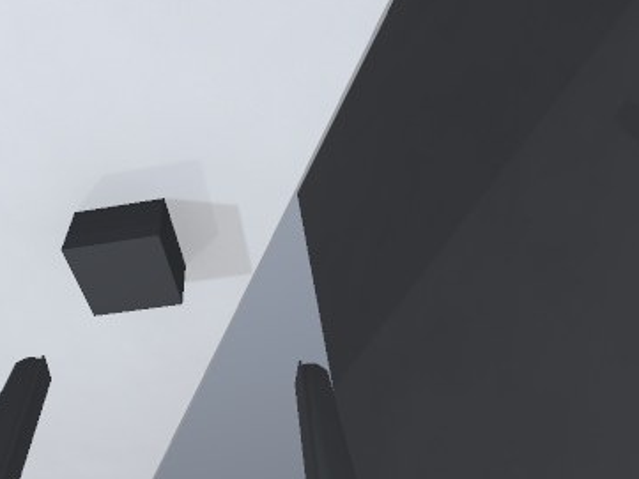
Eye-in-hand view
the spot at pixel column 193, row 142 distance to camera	17.6 cm.
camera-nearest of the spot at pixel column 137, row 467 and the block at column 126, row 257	The block at column 126, row 257.
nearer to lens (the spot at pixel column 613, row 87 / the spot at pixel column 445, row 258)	The spot at pixel column 613, row 87.
